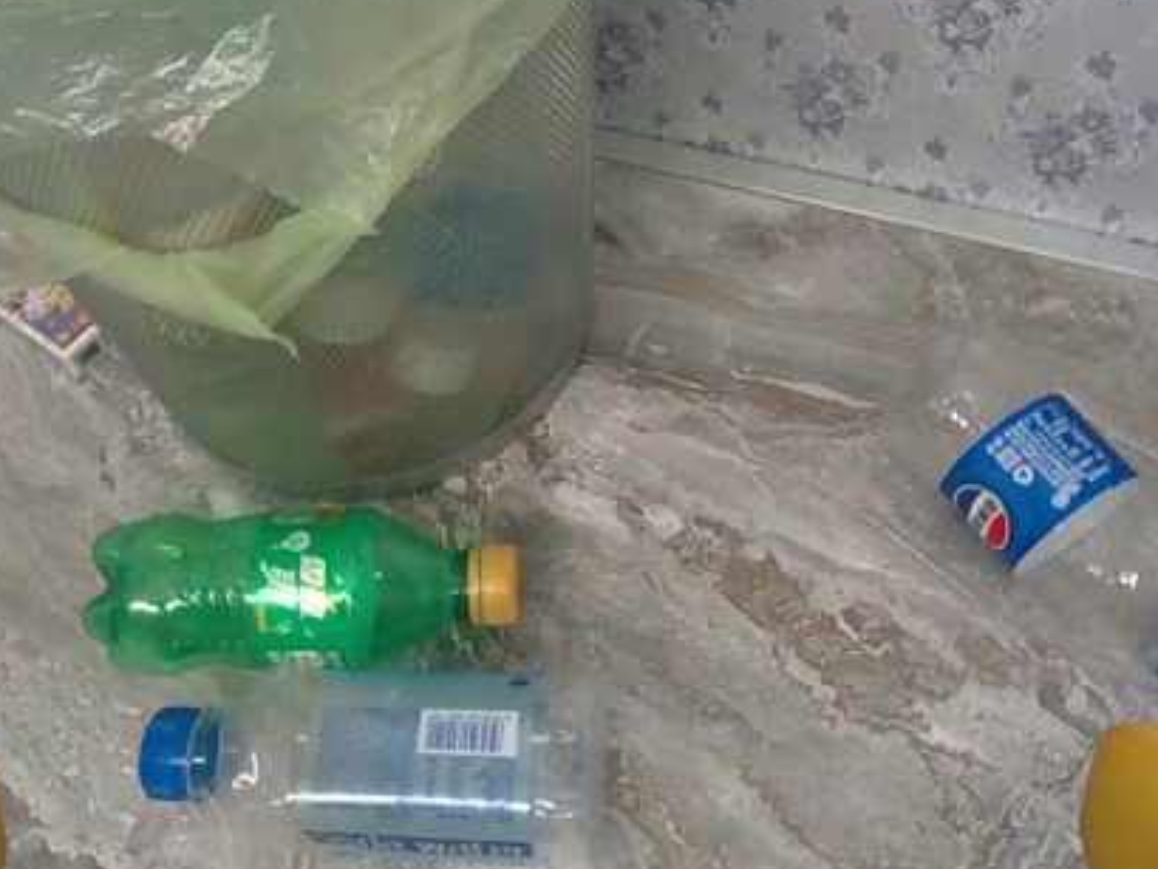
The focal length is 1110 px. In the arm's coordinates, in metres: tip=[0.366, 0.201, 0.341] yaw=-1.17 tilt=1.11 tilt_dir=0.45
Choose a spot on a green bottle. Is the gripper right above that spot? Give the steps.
Green bottle: at (287, 590)
Where the gripper would land: below the picture
Gap right in the picture ≈ -0.114 m
Gap up in the picture ≈ 0.155 m
Picture right, in the arm's axes = (cos(yaw), sin(yaw)) = (cos(-1.17), sin(-1.17)) = (0.390, -0.921)
Picture up, in the arm's axes = (-sin(yaw), cos(yaw)) = (0.921, 0.390)
Move = gap right · picture right + gap up · picture up = -0.114 · (0.390, -0.921) + 0.155 · (0.921, 0.390) = (0.098, 0.165) m
New position = tip + move = (0.366, 0.201) + (0.098, 0.165) = (0.464, 0.366) m
Distance to move = √(0.098² + 0.165²) = 0.192 m
Lined up (within 0.02 m)? 0.192 ≥ 0.02, so no
